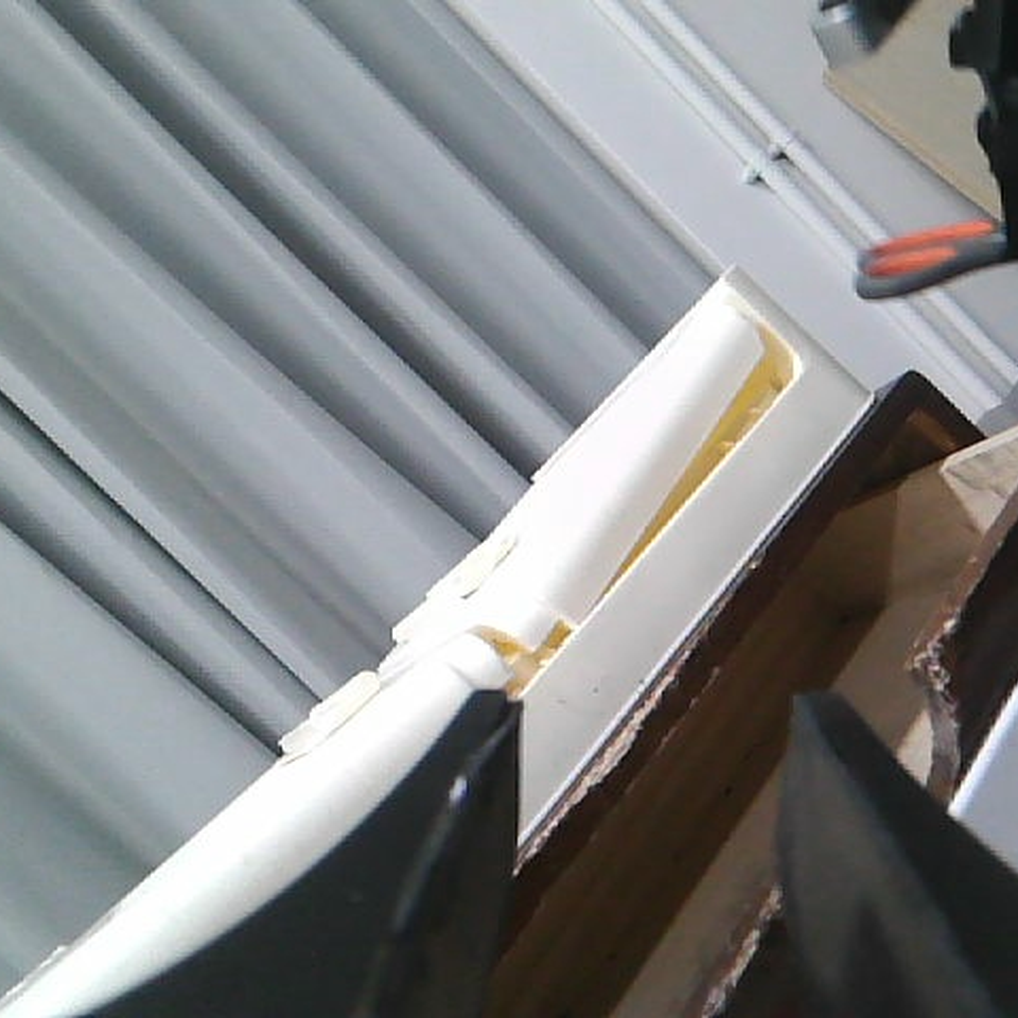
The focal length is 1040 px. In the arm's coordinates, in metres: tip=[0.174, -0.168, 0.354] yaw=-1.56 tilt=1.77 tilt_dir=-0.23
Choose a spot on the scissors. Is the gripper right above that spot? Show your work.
Scissors: pixel (921, 259)
Spot straight below the gripper: (781, 884)
Gap right in the image ≈ 0.170 m
Gap up in the image ≈ 0.361 m
Image right, in the arm's axes = (cos(yaw), sin(yaw)) = (cos(-1.56), sin(-1.56)) = (0.011, -1.000)
Image up, in the arm's axes = (-sin(yaw), cos(yaw)) = (1.000, 0.011)
Move = gap right × image right + gap up × image up = 0.170 × (0.011, -1.000) + 0.361 × (1.000, 0.011) = (0.363, -0.166) m
Target = tip + move = (0.174, -0.168) + (0.363, -0.166) = (0.537, -0.334) m
Distance to move = √(0.363² + (-0.166)²) = 0.399 m
Lined up (within 0.02 m)? 0.399 ≥ 0.02, so no
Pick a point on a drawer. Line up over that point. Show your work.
Drawer: pixel (908, 584)
Spot straight below the gripper: (781, 884)
Gap right in the image ≈ 0.054 m
Gap up in the image ≈ 0.297 m
Image right, in the arm's axes = (cos(yaw), sin(yaw)) = (cos(-1.56), sin(-1.56)) = (0.011, -1.000)
Image up, in the arm's axes = (-sin(yaw), cos(yaw)) = (1.000, 0.011)
Move = gap right × image right + gap up × image up = 0.054 × (0.011, -1.000) + 0.297 × (1.000, 0.011) = (0.298, -0.051) m
Target = tip + move = (0.174, -0.168) + (0.298, -0.051) = (0.472, -0.219) m
Distance to move = √(0.298² + (-0.051)²) = 0.302 m
Lined up already (within 0.02 m)? 0.302 ≥ 0.02, so no
